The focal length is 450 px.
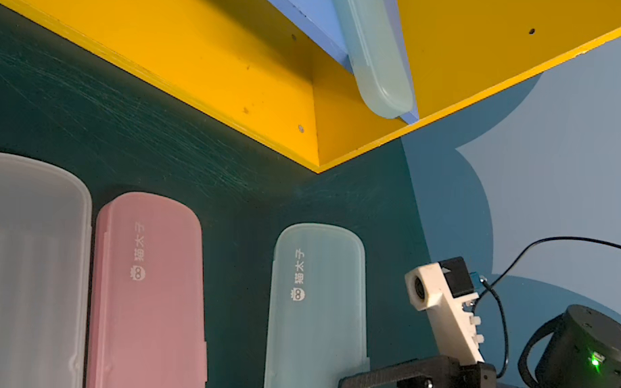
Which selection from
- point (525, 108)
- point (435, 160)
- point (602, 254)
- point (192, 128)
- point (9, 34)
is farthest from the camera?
point (435, 160)

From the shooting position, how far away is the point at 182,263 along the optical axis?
343 millimetres

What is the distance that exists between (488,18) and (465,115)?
0.38m

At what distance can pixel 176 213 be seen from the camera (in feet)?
1.15

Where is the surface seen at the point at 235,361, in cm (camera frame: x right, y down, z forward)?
(-5.7, 12.4, 37.8)

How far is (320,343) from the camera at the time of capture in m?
0.34

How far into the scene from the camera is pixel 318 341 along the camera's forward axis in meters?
0.34

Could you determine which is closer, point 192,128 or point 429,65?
point 192,128

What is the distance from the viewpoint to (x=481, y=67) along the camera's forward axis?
432 millimetres

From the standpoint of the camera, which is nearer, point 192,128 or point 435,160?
point 192,128

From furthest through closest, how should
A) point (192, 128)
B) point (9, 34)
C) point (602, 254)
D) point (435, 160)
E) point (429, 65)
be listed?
point (435, 160) → point (602, 254) → point (429, 65) → point (192, 128) → point (9, 34)

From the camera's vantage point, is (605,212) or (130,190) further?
(605,212)

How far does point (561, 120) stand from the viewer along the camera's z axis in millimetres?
701

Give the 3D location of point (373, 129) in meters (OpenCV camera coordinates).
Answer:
(0.071, -0.066, 0.498)

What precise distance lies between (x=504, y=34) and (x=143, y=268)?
14.68 inches

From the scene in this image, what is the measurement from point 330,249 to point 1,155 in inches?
8.78

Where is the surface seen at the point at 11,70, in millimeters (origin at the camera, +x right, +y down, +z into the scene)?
(-188, -74, 300)

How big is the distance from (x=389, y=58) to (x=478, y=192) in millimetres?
466

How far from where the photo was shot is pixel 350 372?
34.2 centimetres

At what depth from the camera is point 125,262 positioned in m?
0.31

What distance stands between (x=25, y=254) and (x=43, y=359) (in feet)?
0.18

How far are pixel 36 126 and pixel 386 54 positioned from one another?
265 mm

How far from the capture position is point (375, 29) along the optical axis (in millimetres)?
383
